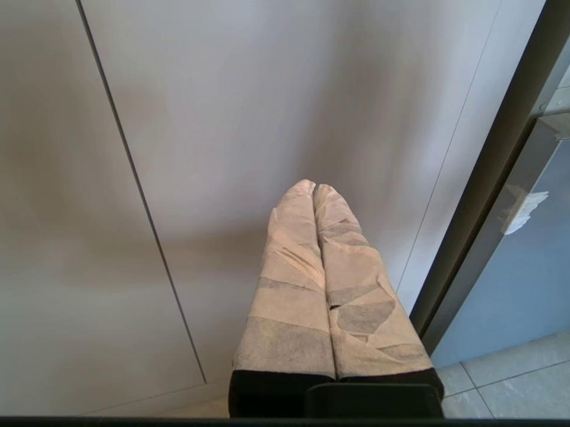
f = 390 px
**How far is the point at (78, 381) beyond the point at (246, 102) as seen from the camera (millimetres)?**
By about 305 millimetres.

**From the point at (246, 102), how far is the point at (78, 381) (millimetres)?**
659 millimetres

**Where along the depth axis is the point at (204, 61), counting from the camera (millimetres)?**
Roughly 402 millimetres from the viewpoint.

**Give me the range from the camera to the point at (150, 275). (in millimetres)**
Depth: 599 millimetres.

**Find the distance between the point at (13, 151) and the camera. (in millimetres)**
The camera is 405 millimetres from the point at (13, 151).

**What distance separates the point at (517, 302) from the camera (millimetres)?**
The camera is 896 millimetres from the point at (517, 302).

